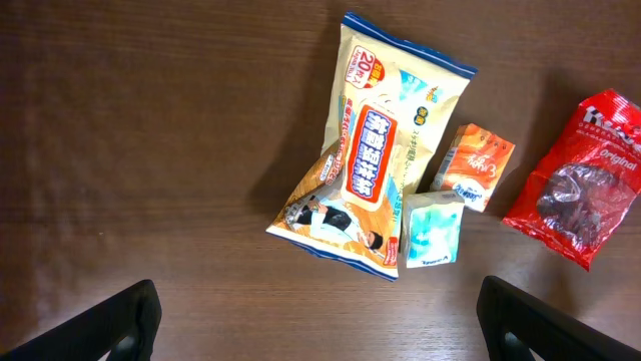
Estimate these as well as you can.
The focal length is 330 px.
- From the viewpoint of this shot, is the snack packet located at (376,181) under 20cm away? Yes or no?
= no
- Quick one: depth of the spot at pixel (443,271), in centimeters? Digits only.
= 35.5
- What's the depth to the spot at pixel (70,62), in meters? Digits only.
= 0.304
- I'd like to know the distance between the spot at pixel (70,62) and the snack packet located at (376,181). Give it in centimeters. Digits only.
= 30.9
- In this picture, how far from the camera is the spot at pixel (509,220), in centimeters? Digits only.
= 34.1
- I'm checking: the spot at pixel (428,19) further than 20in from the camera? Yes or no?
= no
